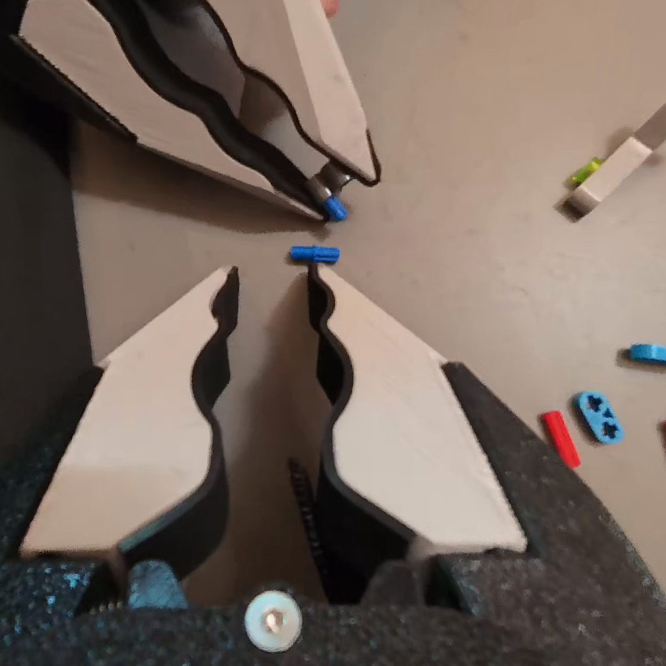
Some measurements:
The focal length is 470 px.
> How far back from the lens is the spot at pixel 590,107?
[A] 17 centimeters
[B] 43 centimeters
[C] 27 centimeters
A
> Can you tell how far the spot at pixel 50,381 is from the camera?
[A] 14 centimeters
[B] 9 centimeters
A
> Who is nearer to the camera, the spot at pixel 635,417 or the spot at pixel 99,638?
[A] the spot at pixel 635,417
[B] the spot at pixel 99,638
B
